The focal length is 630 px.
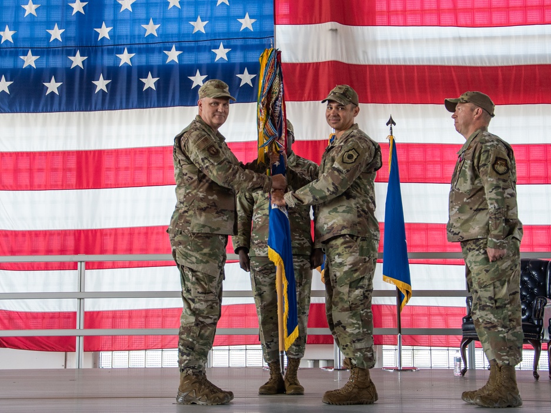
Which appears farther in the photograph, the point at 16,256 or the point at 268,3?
the point at 268,3

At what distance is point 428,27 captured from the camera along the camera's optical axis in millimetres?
6287

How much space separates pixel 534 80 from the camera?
614 centimetres

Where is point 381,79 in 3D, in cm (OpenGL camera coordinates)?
(105, 125, -618)

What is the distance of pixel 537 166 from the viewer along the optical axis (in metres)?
6.00

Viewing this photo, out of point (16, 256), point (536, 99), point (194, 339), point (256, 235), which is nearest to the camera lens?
point (194, 339)

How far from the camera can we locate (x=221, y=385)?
12.0ft

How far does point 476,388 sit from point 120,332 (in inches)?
114

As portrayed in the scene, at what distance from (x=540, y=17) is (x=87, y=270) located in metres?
5.11

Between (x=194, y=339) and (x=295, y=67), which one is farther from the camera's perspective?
(x=295, y=67)

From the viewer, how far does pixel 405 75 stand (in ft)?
20.3

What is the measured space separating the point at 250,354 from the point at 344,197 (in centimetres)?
356

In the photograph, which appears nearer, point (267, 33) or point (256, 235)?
point (256, 235)

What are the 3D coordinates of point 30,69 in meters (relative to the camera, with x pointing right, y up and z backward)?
(-2.50, 1.40, -6.40)

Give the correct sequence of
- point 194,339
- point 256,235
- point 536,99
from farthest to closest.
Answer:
point 536,99, point 256,235, point 194,339

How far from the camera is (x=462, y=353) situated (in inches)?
181

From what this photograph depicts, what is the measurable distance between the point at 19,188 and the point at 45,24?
5.70ft

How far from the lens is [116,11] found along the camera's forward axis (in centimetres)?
645

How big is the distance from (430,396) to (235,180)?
4.83ft

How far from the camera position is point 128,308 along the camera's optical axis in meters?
5.97

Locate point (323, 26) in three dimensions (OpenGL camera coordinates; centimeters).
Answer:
(48, 178, -621)

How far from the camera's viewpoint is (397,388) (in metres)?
3.52

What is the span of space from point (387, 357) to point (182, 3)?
4.15 meters
